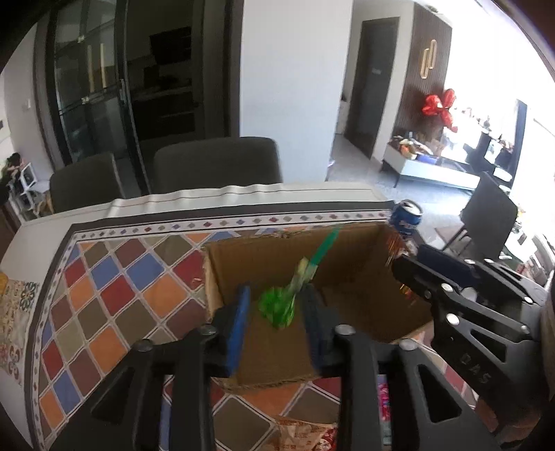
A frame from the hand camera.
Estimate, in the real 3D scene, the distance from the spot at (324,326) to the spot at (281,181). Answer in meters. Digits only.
0.563
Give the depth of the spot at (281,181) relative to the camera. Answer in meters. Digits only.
0.608
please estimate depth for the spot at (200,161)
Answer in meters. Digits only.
0.539
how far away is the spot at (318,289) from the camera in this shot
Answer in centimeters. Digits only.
33.5
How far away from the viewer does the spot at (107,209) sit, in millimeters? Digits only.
474
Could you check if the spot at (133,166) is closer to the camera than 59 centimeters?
no
